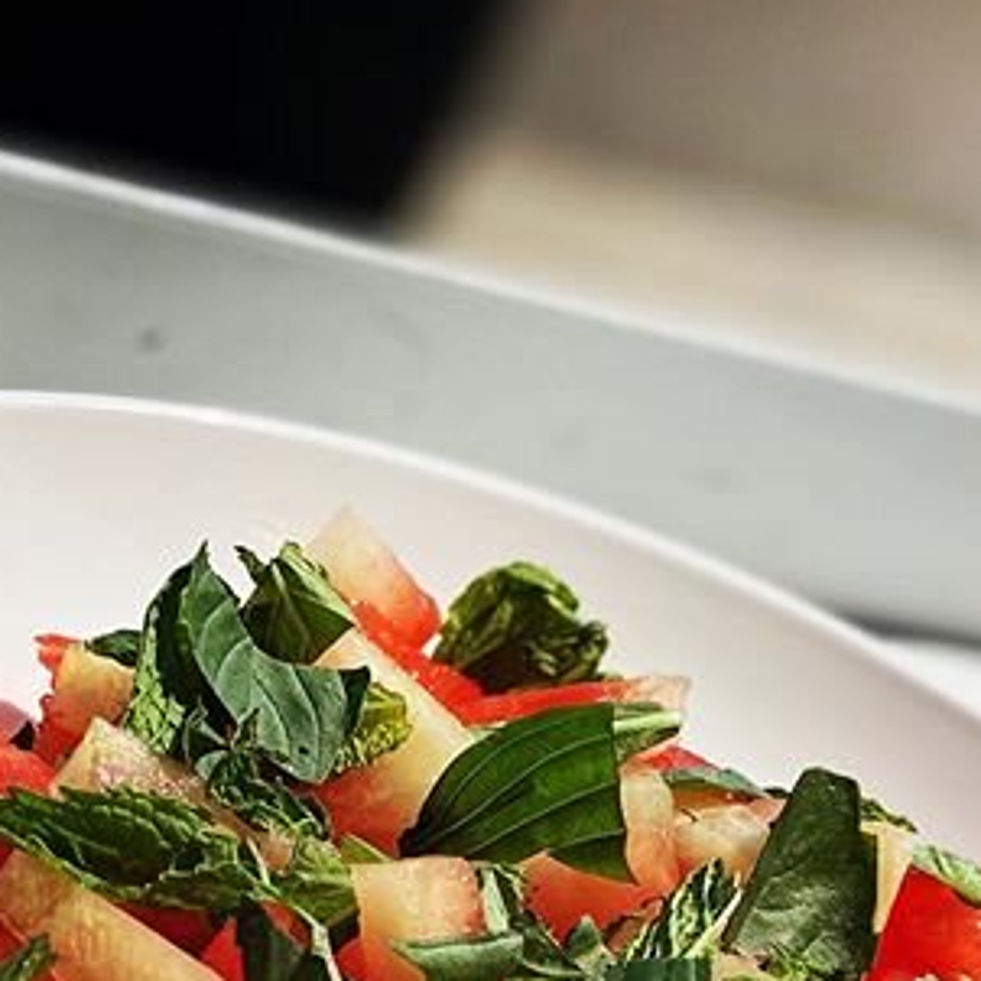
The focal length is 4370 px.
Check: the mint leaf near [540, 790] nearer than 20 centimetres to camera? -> No
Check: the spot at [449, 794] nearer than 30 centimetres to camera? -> No
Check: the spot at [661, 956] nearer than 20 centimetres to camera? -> No
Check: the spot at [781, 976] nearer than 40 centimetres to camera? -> No
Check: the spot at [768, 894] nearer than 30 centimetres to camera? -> No
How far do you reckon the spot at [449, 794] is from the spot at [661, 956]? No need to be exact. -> 4 centimetres
